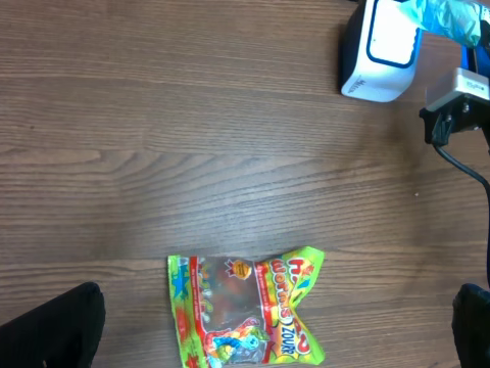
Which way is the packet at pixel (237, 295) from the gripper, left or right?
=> left
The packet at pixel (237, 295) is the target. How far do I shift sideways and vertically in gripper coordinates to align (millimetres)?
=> left by 40, down by 191
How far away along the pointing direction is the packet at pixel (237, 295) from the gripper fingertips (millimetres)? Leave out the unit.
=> 196
